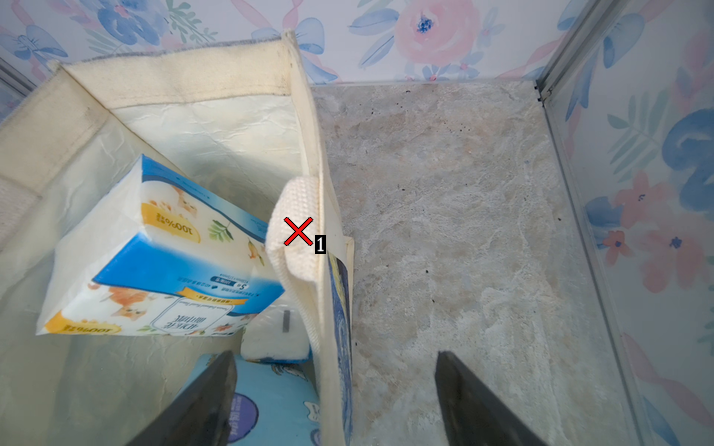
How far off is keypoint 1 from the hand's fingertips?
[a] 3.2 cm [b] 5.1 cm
[b] 5.1 cm

